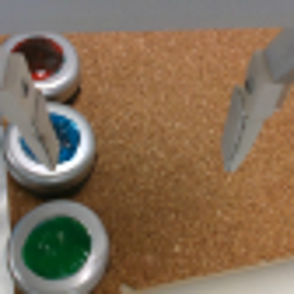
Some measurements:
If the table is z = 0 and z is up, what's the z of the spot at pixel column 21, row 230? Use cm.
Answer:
Its height is 3.5 cm.
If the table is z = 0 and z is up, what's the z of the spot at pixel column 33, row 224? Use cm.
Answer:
It's 3.6 cm up.
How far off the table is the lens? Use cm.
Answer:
The camera is at 29.6 cm.
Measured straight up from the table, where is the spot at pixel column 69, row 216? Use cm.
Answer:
Its height is 3.9 cm.
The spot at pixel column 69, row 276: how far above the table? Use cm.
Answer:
It's 3.8 cm up.
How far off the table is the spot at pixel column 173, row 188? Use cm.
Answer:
It's 0.0 cm up.
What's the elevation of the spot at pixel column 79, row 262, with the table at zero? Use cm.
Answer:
It's 3.9 cm up.
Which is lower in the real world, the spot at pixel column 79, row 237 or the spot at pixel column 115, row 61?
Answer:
It's the spot at pixel column 115, row 61.
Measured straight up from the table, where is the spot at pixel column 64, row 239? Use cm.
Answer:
Its height is 4.3 cm.
